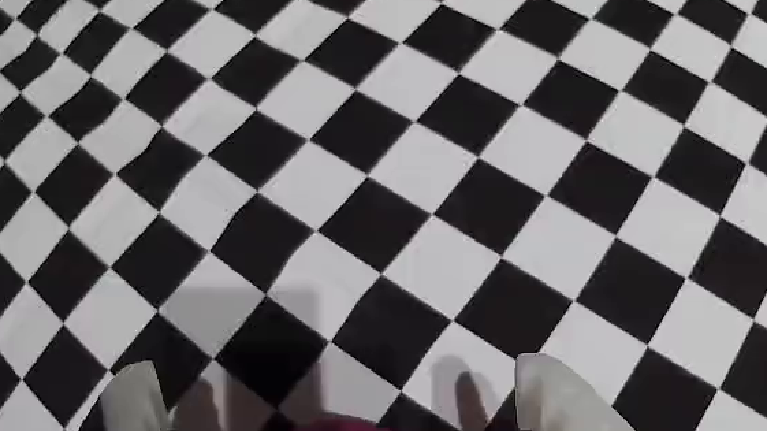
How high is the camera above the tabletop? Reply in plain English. The camera is at 15.9 cm.
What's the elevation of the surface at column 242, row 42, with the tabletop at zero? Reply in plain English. Its height is 0.0 cm.
